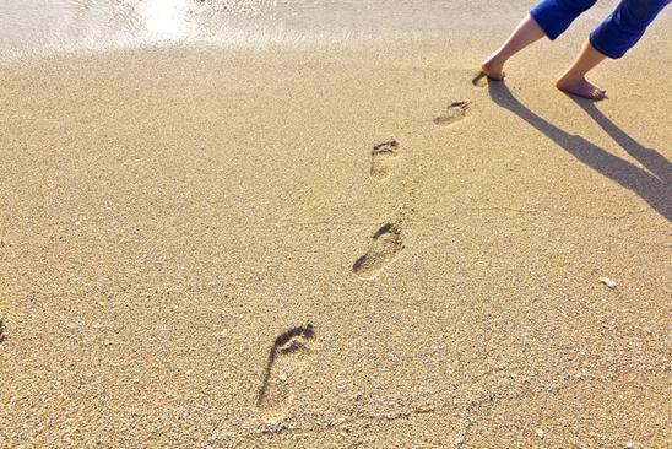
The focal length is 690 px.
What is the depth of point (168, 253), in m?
1.583
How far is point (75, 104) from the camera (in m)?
1.937
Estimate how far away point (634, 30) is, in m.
1.913
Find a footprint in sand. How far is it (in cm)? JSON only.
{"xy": [283, 371], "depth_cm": 140.7}
